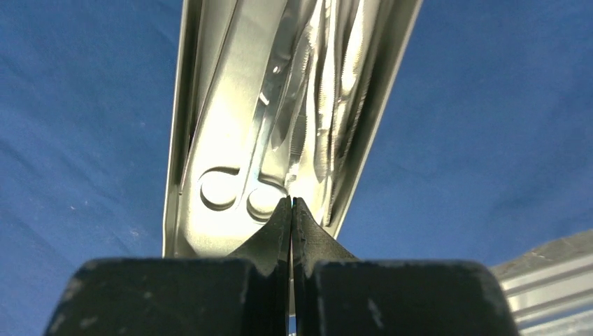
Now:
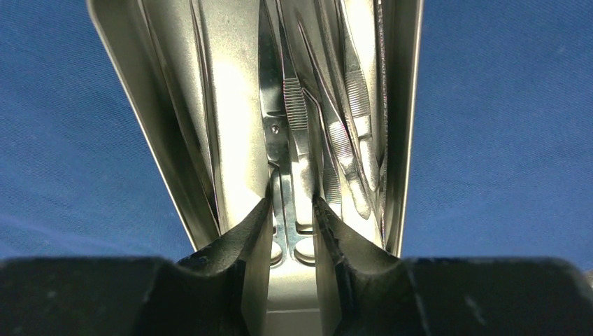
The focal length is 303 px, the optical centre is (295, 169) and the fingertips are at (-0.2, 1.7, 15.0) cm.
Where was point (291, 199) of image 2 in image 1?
[263, 143]
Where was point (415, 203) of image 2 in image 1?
[364, 177]
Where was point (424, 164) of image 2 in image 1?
[379, 142]
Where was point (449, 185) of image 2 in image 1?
[391, 167]
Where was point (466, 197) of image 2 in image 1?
[400, 181]
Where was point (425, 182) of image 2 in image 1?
[374, 159]
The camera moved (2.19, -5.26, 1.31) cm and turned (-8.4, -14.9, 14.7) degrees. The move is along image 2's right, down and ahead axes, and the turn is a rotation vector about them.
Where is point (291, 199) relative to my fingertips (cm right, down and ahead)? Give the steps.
Match in image 1: (263, 143)
Lens distortion: small
With the camera's turn undone = (263, 143) rotated by (8.4, 14.9, -14.7) degrees = (330, 96)
Shift in y = 96 - 199 = -103 px
Pixels from centre = 96 - 169 = -73 px
Depth = (focal length * move down - pixels from centre * move ahead) / shift = (303 * (-5.26) - (-73) * 1.31) / (-103) = (-1593.78 - (-95.63)) / (-103) = -1498.15 / (-103) = 14.5 cm
Right of the camera = (x - centre x) * depth / focal length = (291 - 295) * 14.5 / 303 = -0.2 cm
Down from the camera = (y - centre y) * depth / focal length = (199 - 169) * 14.5 / 303 = 1.4 cm
From the fingertips = (right, down, depth) - fingertips = (-0.2, 1.4, 14.5) - (-0.2, 1.7, 15.0) = (0.0, -0.3, -0.5) cm
Would the fingertips close on that exact spot? yes
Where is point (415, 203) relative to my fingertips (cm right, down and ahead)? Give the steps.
Match in image 1: (364, 177)
Lens distortion: small
With the camera's turn undone = (364, 177) rotated by (8.4, 14.9, -14.7) degrees = (449, 100)
Shift in y = 100 - 203 = -103 px
Pixels from centre = 100 - 169 = -69 px
Depth = (focal length * move down - pixels from centre * move ahead) / shift = (303 * (-5.26) - (-69) * 1.31) / (-103) = (-1593.78 - (-90.39)) / (-103) = -1503.39 / (-103) = 14.6 cm
Right of the camera = (x - centre x) * depth / focal length = (415 - 295) * 14.6 / 303 = 5.8 cm
Down from the camera = (y - centre y) * depth / focal length = (203 - 169) * 14.6 / 303 = 1.6 cm
From the fingertips = (right, down, depth) - fingertips = (5.8, 1.6, 14.6) - (-0.2, 1.7, 15.0) = (6.0, -0.1, -0.4) cm
Would the fingertips close on that exact spot? no
